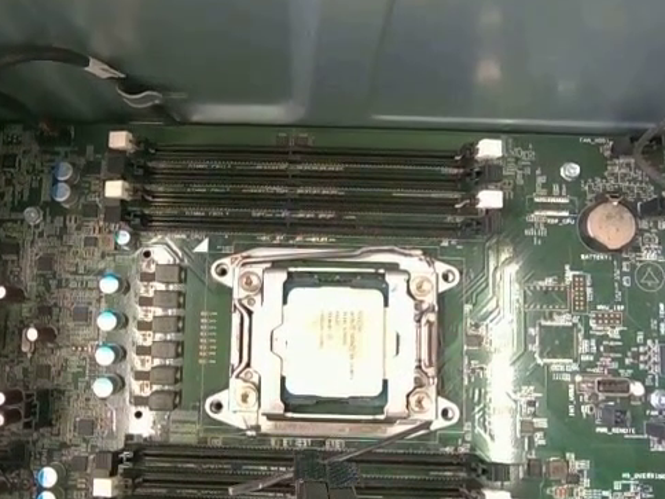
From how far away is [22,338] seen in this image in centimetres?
21.4

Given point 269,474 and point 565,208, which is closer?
point 269,474

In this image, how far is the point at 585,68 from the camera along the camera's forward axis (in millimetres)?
193

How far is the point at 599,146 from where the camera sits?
246 millimetres

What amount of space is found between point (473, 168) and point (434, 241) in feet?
0.11

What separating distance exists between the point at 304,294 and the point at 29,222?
0.12m

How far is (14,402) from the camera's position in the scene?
0.21m

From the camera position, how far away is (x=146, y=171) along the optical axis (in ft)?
0.74

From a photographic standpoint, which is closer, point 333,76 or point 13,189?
point 333,76

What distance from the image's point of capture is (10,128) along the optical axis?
0.761ft

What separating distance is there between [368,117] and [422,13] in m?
0.07

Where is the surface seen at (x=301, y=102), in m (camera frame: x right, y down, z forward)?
(-0.013, -0.059, 0.221)

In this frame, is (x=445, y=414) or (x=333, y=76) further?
(x=445, y=414)

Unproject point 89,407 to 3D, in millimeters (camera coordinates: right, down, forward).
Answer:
(-101, 66, 216)

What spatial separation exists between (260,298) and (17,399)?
108mm

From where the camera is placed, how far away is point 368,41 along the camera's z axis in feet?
0.58

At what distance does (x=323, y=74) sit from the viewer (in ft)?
0.65

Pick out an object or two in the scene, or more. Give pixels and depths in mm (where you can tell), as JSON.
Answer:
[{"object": "green motherboard", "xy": [569, 353], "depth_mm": 232}, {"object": "cpu", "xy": [334, 341], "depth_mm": 219}, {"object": "thin wire lever", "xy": [384, 439]}]
